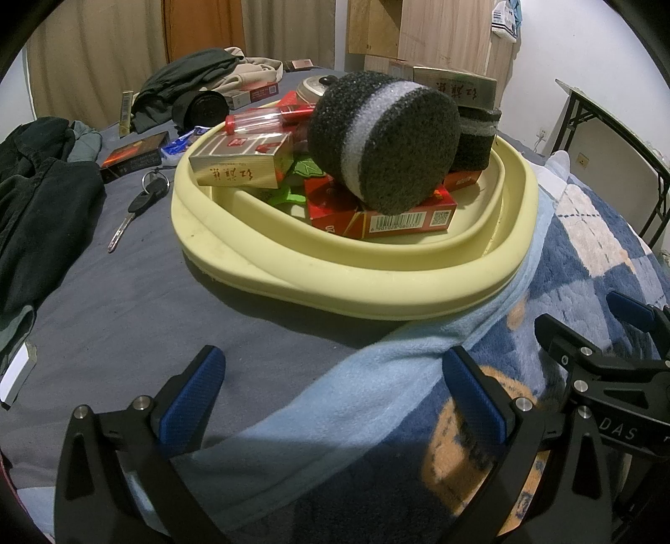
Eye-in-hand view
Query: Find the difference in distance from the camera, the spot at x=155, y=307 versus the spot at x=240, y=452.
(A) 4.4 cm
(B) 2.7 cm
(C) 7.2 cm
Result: (A) 4.4 cm
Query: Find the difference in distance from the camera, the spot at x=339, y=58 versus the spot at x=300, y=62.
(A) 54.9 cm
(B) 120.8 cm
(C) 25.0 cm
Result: (B) 120.8 cm
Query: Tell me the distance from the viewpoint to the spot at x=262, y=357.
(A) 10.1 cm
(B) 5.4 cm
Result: (A) 10.1 cm
